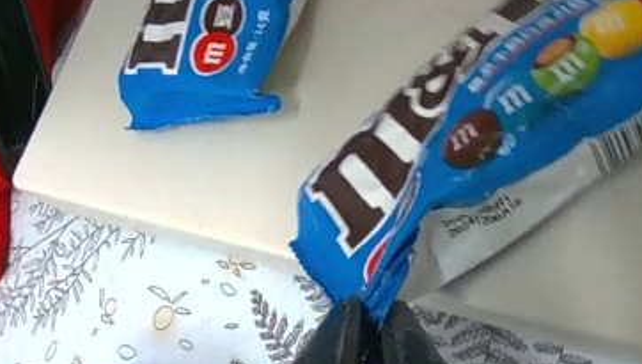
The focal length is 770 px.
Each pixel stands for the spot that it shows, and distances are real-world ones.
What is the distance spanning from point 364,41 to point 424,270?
0.263 ft

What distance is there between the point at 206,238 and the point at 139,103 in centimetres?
5.0

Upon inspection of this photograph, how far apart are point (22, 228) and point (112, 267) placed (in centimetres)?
6.1

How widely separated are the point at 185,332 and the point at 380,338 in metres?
0.122

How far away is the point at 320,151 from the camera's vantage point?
196 mm

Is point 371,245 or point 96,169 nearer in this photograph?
point 371,245

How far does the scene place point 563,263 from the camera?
15.0 centimetres

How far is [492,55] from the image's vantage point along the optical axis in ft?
0.461

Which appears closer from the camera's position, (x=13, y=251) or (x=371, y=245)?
(x=371, y=245)

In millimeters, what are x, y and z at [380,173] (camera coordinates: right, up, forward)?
(11, 2, 144)

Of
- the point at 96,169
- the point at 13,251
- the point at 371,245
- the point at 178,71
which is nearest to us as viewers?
the point at 371,245

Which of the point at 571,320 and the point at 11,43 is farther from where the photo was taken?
the point at 11,43

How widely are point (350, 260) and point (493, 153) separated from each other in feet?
0.106

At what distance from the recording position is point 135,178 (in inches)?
9.18

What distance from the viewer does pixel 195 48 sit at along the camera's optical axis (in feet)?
0.686

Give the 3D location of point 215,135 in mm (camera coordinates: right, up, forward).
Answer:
(-29, 13, 220)

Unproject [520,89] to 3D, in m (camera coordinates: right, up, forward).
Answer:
(0.035, 0.016, 0.133)

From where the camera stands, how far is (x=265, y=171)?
0.671 feet

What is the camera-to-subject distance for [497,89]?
0.135 m

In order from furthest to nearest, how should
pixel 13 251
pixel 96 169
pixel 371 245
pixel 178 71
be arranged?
pixel 13 251 > pixel 96 169 > pixel 178 71 > pixel 371 245

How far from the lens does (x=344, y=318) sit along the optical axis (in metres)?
0.130

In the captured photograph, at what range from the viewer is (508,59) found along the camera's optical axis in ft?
0.450
